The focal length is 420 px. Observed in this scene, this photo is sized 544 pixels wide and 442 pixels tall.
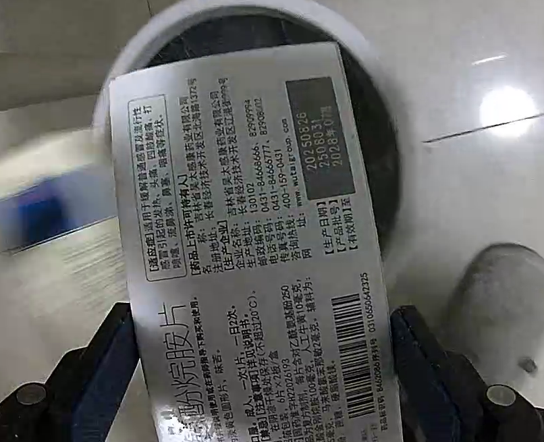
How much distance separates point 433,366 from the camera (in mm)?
90

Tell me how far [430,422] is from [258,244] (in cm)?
6.4

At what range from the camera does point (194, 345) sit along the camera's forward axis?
11.0cm

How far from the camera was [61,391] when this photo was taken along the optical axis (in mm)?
80

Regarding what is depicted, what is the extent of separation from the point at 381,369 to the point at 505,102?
41.9 centimetres

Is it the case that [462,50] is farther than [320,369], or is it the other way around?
[462,50]

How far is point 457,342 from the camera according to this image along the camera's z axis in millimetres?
459

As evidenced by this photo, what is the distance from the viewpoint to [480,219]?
0.457 metres

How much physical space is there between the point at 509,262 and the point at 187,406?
1.435ft

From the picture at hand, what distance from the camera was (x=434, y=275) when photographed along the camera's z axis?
49.4 centimetres

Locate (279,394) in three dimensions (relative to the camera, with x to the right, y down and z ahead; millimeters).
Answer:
(2, 48, 110)

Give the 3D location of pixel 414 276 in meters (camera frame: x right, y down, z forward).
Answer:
(0.179, 0.070, 0.503)

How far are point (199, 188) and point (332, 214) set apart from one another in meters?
0.037

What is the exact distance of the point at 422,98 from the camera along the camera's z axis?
17.52 inches

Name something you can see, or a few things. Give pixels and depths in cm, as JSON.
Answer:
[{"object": "shoe", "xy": [503, 297], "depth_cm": 42.5}, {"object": "silver medicine box", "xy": [260, 270], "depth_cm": 11.2}]

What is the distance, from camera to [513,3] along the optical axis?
1.218 feet

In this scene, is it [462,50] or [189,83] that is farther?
[462,50]
